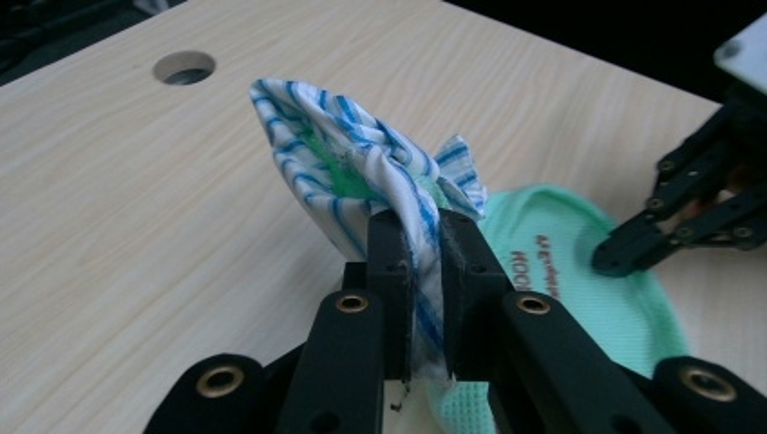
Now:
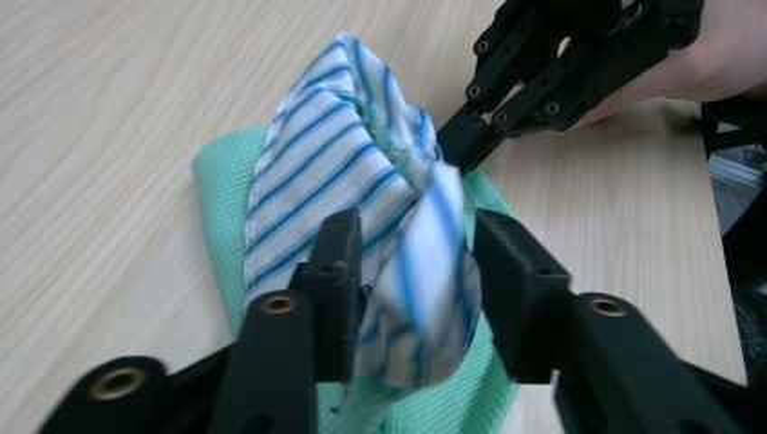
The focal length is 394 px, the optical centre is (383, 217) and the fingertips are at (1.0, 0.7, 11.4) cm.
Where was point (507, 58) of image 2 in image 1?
[692, 180]
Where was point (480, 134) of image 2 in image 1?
[658, 243]
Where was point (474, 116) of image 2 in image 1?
[654, 226]
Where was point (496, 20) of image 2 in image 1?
[684, 146]
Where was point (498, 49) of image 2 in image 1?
[683, 171]
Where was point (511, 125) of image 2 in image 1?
[693, 239]
